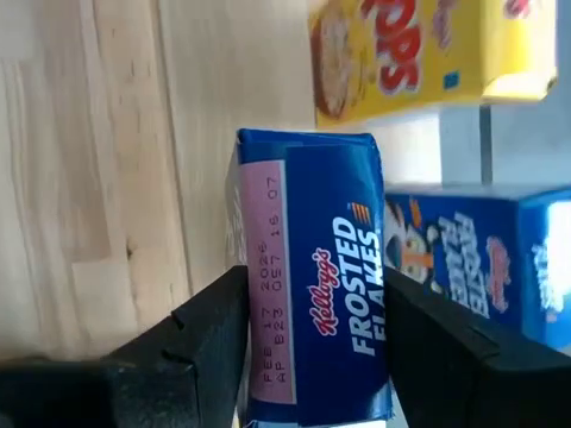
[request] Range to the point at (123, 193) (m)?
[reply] 0.337m
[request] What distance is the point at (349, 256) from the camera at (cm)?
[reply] 8.5cm
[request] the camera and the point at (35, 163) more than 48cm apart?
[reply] no
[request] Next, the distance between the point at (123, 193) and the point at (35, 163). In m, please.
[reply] 0.071m
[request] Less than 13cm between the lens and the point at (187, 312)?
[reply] yes
